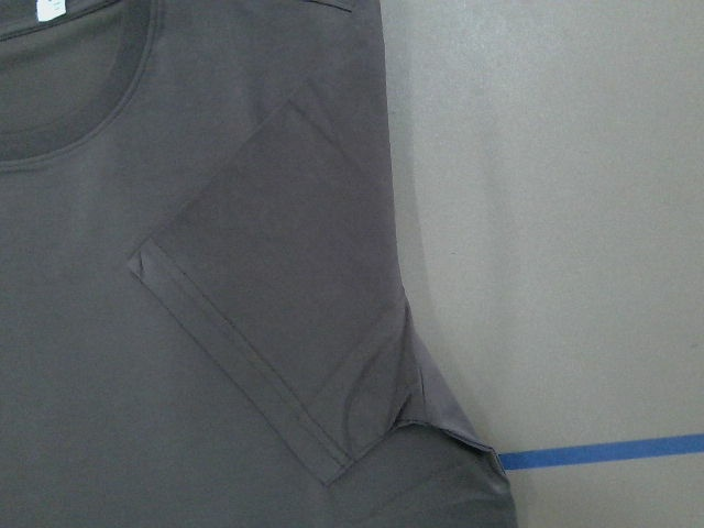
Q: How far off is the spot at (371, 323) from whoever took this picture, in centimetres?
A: 28.6 centimetres
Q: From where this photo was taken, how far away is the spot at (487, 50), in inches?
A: 11.1 inches
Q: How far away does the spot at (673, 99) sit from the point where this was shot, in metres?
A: 0.270 metres
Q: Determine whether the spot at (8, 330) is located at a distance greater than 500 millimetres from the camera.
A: no
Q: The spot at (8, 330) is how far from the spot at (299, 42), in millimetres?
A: 250 millimetres
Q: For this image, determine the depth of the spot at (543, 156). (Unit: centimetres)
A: 27.8 centimetres
